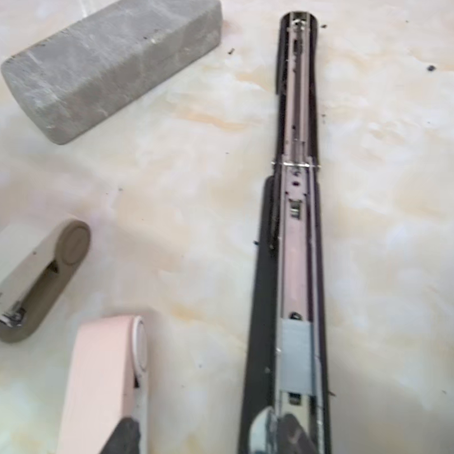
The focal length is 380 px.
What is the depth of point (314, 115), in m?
0.22
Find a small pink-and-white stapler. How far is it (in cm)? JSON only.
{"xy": [108, 369], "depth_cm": 14.4}
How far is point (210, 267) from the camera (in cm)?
20.2
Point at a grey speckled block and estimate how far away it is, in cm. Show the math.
Location: (119, 51)
Endpoints: (22, 108), (220, 3)
Span in pixels = √((220 - 22)² + (108 - 3)²) = 224 px
Real span ≈ 16.0 cm
Depth = focal length · real span / span in pixels = 380 · 16.0 / 224 = 27.1 cm
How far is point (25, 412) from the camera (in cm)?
17.1
